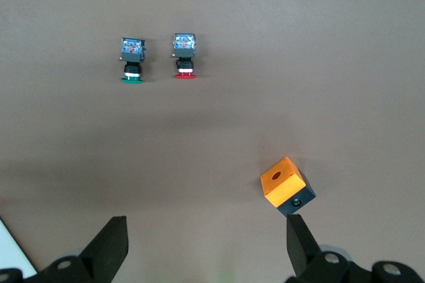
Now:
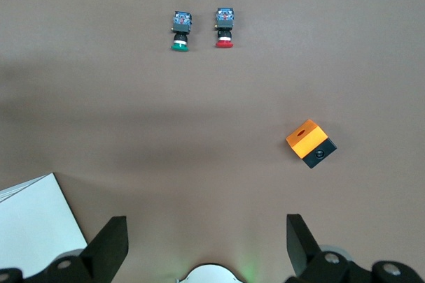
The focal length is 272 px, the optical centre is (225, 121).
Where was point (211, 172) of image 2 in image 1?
[178, 212]
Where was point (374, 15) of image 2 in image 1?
[364, 39]
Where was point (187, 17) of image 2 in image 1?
[137, 44]
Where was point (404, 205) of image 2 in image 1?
[388, 240]
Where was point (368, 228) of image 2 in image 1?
hidden
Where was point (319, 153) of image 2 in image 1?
[296, 201]
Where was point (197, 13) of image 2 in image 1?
[150, 37]
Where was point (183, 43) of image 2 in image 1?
[136, 76]
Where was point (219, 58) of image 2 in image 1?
[180, 90]
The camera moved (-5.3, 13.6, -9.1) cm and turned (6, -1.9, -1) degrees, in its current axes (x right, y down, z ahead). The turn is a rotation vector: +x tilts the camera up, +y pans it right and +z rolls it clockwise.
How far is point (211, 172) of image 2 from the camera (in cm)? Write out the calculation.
Match in image 1: (178, 212)
Lens distortion: small
With the camera's turn undone = (178, 212) rotated by (-6, 1.9, 1) degrees = (184, 244)
Shift in y = 244 - 172 = 72 px
Pixels from centre = 244 - 121 = 123 px
Depth = (focal length · move down - pixels from centre · move ahead) / shift = (272 · 13.6 - 123 · (-9.1)) / 72 = (3699.2 - (-1119.3)) / 72 = 4818.5 / 72 = 66.9 cm
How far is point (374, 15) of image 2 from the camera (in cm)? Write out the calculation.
Match in image 1: (364, 39)
Lens distortion: small
With the camera's turn undone = (364, 39) rotated by (-6, 1.9, 1) degrees = (373, 71)
Shift in y = 71 - 15 = 56 px
Pixels from centre = 71 - 121 = -50 px
Depth = (focal length · move down - pixels from centre · move ahead) / shift = (272 · 13.6 - (-50) · (-9.1)) / 56 = (3699.2 - 455) / 56 = 3244.2 / 56 = 57.9 cm
